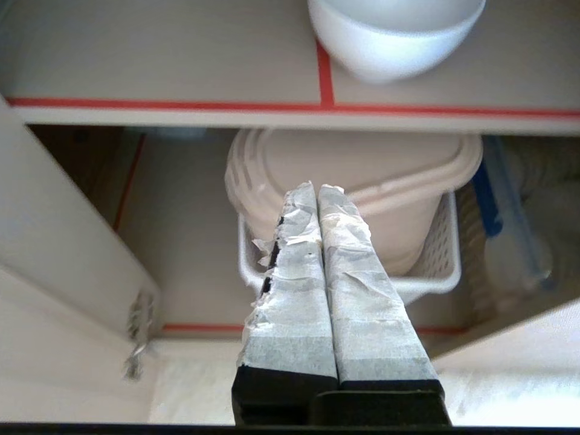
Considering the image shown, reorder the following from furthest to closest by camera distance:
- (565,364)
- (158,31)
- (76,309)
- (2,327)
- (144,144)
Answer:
(144,144) → (565,364) → (76,309) → (158,31) → (2,327)

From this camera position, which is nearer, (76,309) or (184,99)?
(184,99)

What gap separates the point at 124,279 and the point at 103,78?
10.49 inches

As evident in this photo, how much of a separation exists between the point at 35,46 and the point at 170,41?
93 mm

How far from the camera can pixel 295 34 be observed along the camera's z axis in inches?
11.78

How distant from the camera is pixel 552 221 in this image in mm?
490

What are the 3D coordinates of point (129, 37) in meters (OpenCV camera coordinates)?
(-0.117, -0.131, 0.284)

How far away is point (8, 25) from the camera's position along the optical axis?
0.275 meters

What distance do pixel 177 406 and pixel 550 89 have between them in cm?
61.3

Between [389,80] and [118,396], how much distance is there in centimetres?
44.7

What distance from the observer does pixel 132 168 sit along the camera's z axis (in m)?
0.702

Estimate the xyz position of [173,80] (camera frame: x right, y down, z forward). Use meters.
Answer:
(-0.081, -0.095, 0.272)

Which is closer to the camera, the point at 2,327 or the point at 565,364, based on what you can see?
the point at 2,327

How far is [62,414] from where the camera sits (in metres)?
0.331

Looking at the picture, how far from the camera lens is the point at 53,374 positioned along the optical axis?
0.310 metres

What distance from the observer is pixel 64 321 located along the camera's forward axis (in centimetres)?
32.2

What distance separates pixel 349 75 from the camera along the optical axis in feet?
0.940

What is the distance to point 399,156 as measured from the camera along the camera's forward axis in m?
0.362

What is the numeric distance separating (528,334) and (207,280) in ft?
1.425

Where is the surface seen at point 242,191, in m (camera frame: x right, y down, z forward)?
(-0.045, -0.025, 0.375)

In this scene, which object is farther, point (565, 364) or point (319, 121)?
point (565, 364)

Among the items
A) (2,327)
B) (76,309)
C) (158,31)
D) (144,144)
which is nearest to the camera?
(2,327)

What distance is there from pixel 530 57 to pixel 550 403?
0.596 meters
